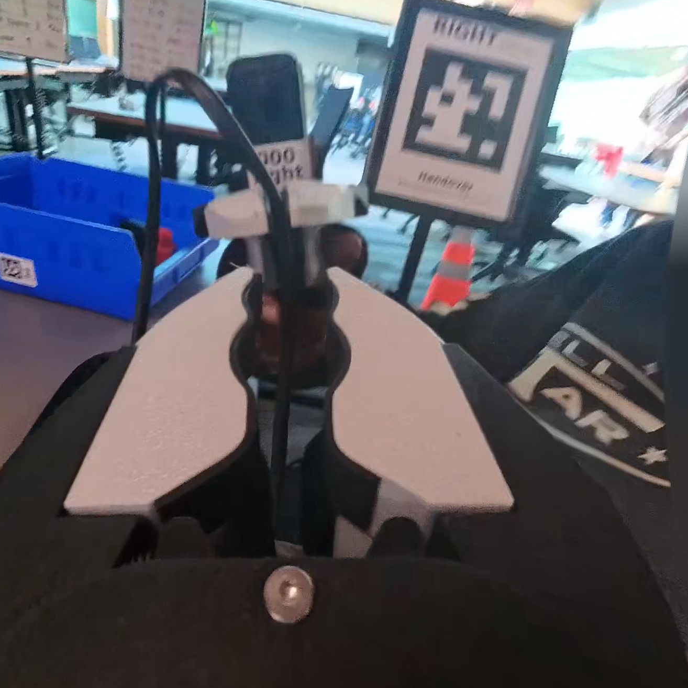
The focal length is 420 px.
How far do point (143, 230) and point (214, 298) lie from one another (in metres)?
0.47

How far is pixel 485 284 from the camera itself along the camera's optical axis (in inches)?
102.23

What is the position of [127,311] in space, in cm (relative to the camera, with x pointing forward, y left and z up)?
(40.7, 22.2, 3.5)

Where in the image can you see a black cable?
(153,158)

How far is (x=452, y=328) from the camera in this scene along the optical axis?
1.426ft

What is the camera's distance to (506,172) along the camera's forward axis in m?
0.62

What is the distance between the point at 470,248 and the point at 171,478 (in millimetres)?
1578

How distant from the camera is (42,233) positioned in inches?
14.19

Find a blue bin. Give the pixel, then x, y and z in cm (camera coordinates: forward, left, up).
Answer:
[24,215], at (35.1, 29.7, 12.1)

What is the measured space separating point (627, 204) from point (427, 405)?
2.47 metres

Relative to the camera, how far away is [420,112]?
0.59 m

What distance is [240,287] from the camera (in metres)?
0.11

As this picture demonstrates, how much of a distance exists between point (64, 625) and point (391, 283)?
2565 mm

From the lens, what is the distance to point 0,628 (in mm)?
49

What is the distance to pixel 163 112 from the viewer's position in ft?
4.16

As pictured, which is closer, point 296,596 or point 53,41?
point 296,596

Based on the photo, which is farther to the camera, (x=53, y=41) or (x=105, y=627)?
(x=53, y=41)

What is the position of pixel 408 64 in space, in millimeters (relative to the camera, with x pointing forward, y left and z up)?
(580, -92, 402)

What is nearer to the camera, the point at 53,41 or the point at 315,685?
the point at 315,685
